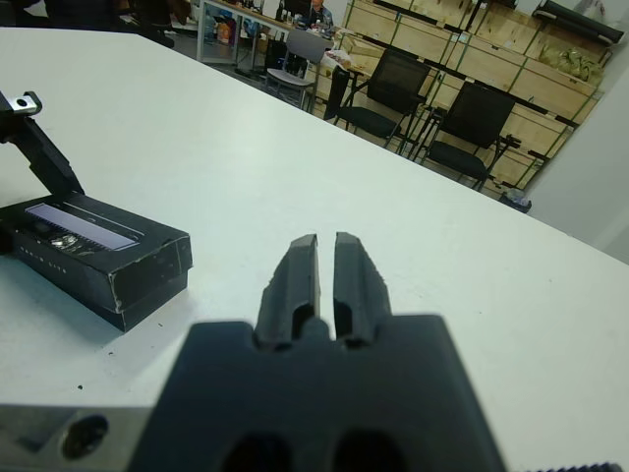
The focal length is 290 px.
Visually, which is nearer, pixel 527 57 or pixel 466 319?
pixel 466 319

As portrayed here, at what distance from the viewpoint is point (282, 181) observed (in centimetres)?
38.2

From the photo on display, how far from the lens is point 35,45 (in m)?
0.501

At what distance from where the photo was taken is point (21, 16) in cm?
147.7

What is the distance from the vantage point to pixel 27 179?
24.4 centimetres

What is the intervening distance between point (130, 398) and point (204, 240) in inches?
5.32

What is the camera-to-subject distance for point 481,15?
2.882 metres

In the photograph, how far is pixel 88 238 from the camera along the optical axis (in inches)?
6.65

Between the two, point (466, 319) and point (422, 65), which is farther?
point (422, 65)

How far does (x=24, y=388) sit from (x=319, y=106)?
3550mm

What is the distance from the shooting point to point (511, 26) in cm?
279.7

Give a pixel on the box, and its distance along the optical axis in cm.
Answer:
[98, 252], 16.1 cm

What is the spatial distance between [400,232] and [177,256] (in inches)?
10.52

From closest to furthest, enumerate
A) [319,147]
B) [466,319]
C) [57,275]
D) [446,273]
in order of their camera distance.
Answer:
[57,275]
[466,319]
[446,273]
[319,147]

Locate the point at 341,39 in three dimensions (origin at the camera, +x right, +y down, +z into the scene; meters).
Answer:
(0.203, -2.529, 3.457)

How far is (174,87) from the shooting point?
0.539m

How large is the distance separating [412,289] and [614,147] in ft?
10.663

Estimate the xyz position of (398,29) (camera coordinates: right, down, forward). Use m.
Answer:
(0.832, -2.498, 3.253)
